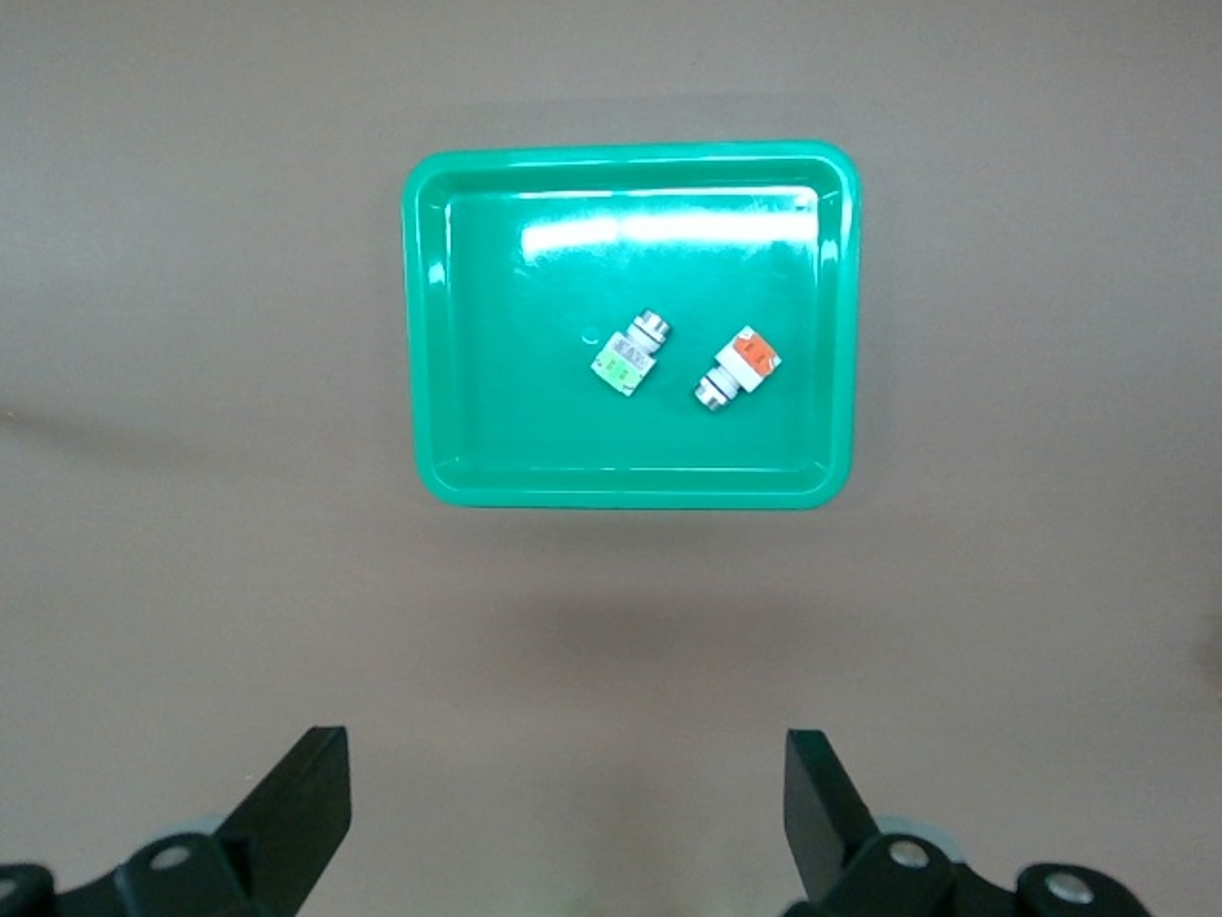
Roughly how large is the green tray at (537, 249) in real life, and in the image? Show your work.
Real size ≈ 32.7 cm
Edge pixels: (409, 324), (854, 324)
Size in pixels = 854 - 409 = 445 px
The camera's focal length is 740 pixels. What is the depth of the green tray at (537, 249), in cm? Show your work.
Depth = focal length · real size / size in pixels = 740 · 32.7 / 445 = 54.4 cm
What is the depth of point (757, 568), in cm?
59.2
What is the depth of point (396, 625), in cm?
62.8
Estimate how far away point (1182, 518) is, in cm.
55.7
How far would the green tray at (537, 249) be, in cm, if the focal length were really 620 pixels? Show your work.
Depth = focal length · real size / size in pixels = 620 · 32.7 / 445 = 45.6 cm
